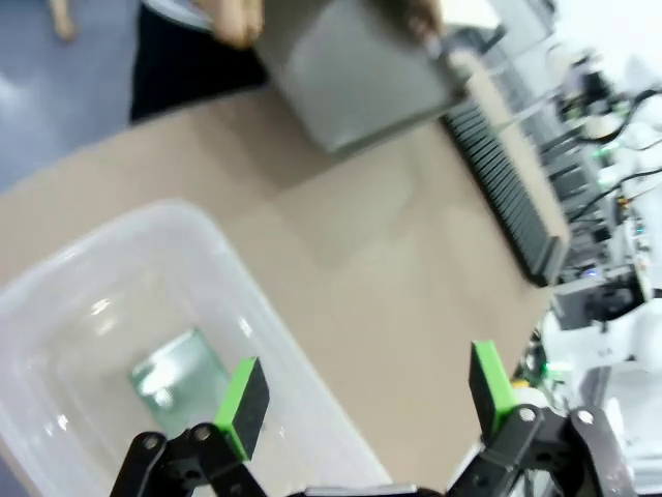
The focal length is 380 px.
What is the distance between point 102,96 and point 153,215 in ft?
4.487

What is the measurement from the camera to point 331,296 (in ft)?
1.417

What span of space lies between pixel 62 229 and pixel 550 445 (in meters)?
0.376

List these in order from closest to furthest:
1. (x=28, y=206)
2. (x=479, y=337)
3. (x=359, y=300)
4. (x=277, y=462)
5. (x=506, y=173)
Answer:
(x=28, y=206) < (x=277, y=462) < (x=359, y=300) < (x=479, y=337) < (x=506, y=173)

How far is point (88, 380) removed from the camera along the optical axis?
26.4 centimetres

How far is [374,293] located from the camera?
469 mm

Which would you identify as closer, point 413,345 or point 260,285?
point 260,285

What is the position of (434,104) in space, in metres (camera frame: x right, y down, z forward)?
(0.151, -0.217, 0.501)

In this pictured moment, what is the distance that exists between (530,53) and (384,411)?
12.514 feet

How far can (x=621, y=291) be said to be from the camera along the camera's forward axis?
270.2 centimetres

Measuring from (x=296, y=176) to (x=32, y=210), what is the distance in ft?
0.989

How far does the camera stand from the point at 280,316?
39.0 centimetres

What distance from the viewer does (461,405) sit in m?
0.505

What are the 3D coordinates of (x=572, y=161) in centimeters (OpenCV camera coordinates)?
(157.7, -60.7, 204.9)

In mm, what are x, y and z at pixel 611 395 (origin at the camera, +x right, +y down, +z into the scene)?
(2722, 1366, 2725)

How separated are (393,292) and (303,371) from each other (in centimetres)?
24.1

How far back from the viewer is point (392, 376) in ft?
1.473

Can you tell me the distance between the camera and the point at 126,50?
1289 millimetres

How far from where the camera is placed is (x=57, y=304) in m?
0.244

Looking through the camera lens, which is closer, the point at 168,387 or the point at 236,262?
the point at 236,262

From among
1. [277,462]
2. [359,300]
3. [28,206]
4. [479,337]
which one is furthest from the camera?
[479,337]

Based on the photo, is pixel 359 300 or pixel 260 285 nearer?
pixel 260 285

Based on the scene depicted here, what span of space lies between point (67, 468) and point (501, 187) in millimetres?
812
